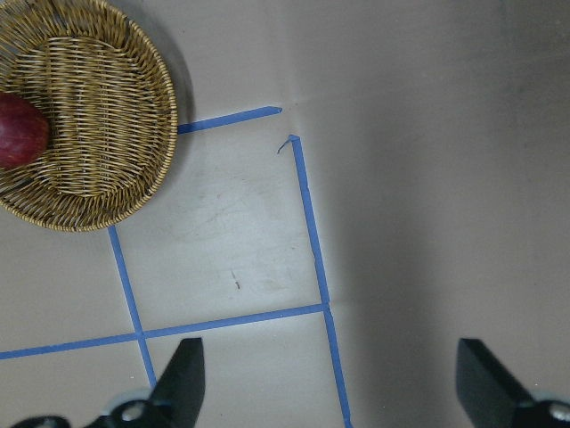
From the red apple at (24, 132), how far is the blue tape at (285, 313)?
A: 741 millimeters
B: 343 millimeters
B
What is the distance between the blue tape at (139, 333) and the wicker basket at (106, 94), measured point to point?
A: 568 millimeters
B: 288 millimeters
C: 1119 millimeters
B
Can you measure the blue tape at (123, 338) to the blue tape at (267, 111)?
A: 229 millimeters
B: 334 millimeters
B
